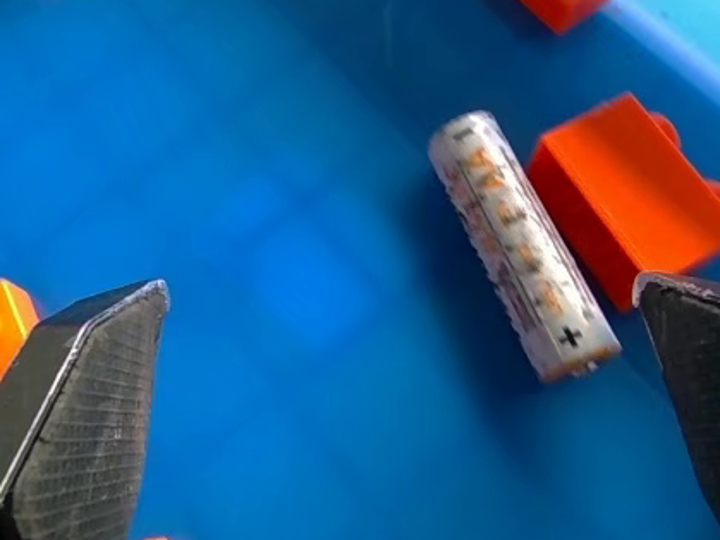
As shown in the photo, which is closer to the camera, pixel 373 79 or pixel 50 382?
pixel 50 382

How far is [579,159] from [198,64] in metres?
0.082

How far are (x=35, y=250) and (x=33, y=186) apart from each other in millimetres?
15

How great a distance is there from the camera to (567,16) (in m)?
0.143

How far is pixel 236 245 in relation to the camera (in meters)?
0.132

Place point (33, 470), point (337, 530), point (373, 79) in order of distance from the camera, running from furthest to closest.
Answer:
1. point (373, 79)
2. point (337, 530)
3. point (33, 470)

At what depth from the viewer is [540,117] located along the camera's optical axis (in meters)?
0.140

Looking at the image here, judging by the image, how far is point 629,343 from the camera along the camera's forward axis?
0.410 ft

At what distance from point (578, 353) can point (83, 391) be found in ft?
0.258

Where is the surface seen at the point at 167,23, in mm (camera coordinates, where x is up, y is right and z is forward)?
(56, -44, 151)

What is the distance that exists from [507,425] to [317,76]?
3.19 inches

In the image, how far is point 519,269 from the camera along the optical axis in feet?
0.391

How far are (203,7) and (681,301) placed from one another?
11.8 cm

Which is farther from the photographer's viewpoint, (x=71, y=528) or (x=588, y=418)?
(x=588, y=418)

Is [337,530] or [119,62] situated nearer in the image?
[337,530]

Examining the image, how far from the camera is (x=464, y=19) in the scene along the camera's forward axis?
149 millimetres

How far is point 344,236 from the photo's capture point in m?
0.132

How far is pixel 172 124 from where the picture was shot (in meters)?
0.142

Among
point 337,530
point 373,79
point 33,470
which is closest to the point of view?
point 33,470

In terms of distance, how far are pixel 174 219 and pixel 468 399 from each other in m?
0.066

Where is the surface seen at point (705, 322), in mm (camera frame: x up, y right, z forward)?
(-6, 42, 87)

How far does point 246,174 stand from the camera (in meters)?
0.137

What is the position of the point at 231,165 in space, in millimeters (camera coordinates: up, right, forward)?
(21, -26, 138)
